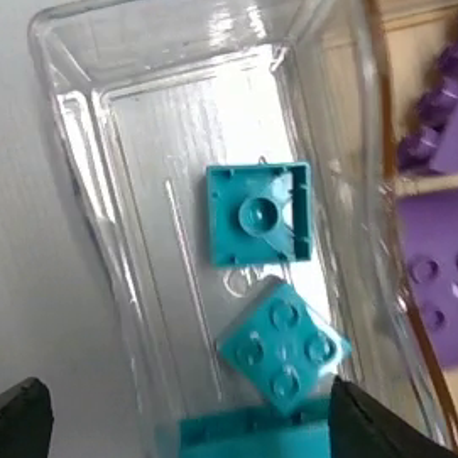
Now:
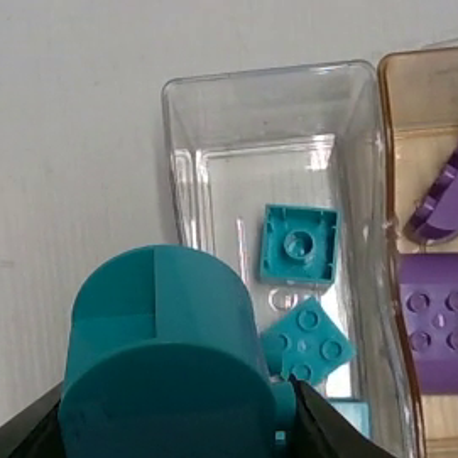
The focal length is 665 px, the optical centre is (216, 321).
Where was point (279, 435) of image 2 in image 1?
moved
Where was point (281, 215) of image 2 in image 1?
[228, 176]
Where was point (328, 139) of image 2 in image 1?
[275, 50]
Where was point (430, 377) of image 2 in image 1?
[443, 359]
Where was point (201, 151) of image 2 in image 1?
[99, 90]
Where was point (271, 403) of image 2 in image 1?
moved
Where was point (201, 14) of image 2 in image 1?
out of view
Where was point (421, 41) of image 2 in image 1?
out of view
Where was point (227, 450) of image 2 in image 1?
moved
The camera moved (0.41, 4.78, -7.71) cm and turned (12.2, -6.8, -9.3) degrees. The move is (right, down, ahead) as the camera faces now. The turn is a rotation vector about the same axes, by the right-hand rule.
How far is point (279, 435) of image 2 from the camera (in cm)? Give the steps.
Same point in image 1: it moved, so can't triangulate
Depth by eye ≈ 12.8 cm
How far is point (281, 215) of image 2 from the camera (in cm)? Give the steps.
Same point in image 1: (228, 176)
Lens distortion: small
With the camera's turn undone = (228, 176) rotated by (-12.2, 6.8, 9.3) degrees = (318, 329)
Shift in y = 329 - 215 = 114 px
Pixels from centre = 329 - 321 = 8 px
Depth = (focal length · move down - pixels from centre · move ahead) / shift = (665 · 4.78 - 8 · (-7.71)) / 114 = (3178.7 - (-61.68)) / 114 = 3240.38 / 114 = 28.4 cm
